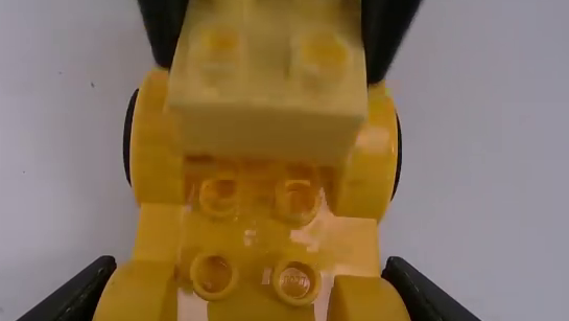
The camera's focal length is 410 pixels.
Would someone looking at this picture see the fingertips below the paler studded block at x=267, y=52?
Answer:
Yes.
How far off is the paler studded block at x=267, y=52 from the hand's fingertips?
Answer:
54 millimeters.
